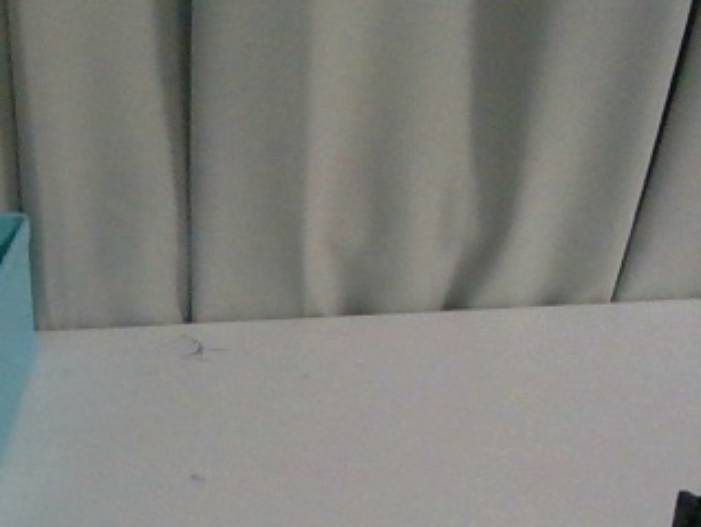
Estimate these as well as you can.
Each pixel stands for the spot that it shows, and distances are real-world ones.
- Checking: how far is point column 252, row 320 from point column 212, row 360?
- About 6.1 centimetres, straight-line.
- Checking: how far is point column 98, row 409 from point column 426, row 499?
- About 21.9 centimetres, straight-line.
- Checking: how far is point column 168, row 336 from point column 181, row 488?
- About 17.1 centimetres, straight-line.
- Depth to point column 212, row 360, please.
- It's 62.3 centimetres away.
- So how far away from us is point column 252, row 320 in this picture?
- That's 67.3 centimetres.
